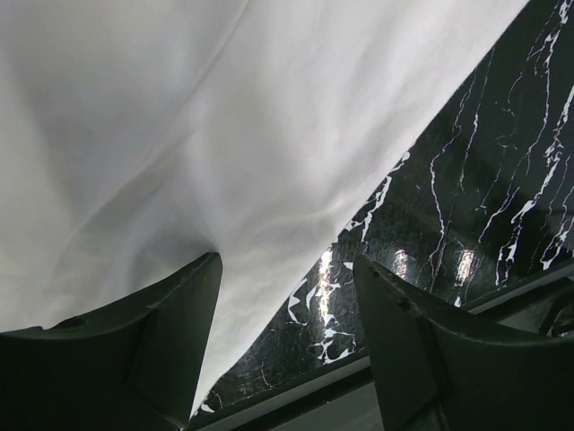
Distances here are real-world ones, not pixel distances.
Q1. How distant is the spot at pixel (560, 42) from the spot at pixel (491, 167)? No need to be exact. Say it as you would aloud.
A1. seven centimetres

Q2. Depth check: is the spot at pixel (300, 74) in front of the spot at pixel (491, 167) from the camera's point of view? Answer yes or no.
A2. yes

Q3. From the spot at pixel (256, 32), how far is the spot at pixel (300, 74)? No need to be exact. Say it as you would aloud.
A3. two centimetres

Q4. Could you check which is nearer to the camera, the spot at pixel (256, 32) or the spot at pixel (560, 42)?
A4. the spot at pixel (256, 32)

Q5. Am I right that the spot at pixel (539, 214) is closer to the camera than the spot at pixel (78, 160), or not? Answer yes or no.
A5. no

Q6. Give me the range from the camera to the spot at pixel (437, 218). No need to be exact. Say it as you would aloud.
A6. twenty-one centimetres

